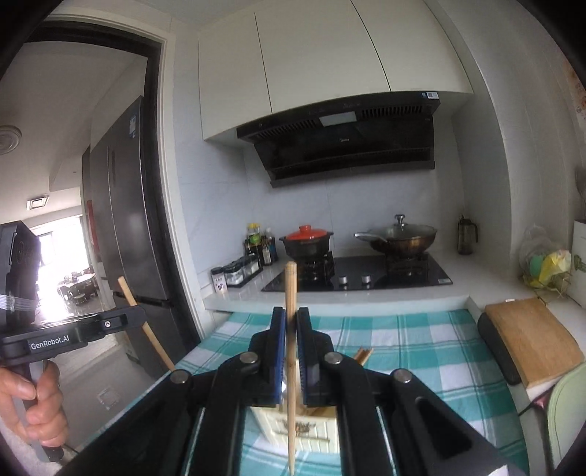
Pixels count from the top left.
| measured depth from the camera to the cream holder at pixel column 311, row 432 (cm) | 25 |
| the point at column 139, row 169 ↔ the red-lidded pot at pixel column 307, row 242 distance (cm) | 85 |
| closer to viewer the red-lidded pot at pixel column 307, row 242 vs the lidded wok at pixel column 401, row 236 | lidded wok |
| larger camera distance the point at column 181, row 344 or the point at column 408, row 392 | point at column 181, row 344 |
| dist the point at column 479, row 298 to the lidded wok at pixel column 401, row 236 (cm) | 37 |
